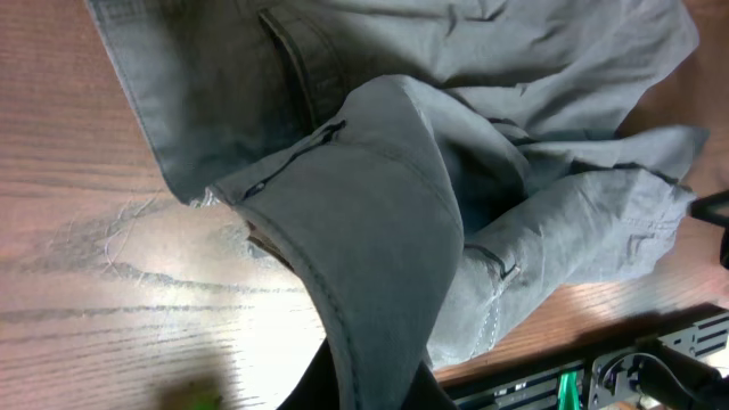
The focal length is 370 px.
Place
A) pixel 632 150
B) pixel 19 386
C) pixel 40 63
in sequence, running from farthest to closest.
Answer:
pixel 632 150 → pixel 19 386 → pixel 40 63

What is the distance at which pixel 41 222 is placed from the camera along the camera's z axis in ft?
0.722

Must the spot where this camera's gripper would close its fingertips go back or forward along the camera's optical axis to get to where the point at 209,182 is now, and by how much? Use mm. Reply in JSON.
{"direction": "forward", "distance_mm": 149}

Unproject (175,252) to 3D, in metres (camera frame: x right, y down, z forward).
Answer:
(-0.131, 0.032, 0.252)

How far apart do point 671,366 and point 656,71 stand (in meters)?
0.329

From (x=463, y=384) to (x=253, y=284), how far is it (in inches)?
9.36

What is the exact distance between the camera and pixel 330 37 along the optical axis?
256 mm

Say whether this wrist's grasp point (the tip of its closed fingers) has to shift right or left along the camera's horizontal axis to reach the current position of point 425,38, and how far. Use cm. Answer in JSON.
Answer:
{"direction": "right", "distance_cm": 4.6}

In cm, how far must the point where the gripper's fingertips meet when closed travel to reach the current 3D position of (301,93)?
20.0

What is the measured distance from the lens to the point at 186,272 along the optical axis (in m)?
0.256

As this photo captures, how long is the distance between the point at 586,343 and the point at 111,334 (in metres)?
0.484

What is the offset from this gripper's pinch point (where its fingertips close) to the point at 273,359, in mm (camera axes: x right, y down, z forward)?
(-73, 88, 196)

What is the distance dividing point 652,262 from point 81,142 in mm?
563

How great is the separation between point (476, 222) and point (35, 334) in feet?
1.077

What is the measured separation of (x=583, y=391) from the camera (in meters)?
0.415

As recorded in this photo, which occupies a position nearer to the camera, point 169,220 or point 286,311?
point 169,220

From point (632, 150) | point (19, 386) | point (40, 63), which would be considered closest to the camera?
point (40, 63)

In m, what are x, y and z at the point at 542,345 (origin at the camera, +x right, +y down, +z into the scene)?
(0.196, 0.156, 0.411)

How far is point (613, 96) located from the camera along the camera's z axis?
376 millimetres

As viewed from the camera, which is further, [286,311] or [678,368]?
[678,368]

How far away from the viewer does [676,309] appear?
50.8 centimetres

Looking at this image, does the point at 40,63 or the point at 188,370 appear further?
the point at 188,370

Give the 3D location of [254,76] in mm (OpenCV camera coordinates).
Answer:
(-75, -86, 247)

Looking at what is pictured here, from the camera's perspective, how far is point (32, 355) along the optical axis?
0.751 ft

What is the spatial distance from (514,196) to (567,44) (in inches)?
6.05

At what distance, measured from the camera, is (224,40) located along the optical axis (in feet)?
0.779

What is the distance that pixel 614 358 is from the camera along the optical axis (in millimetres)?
423
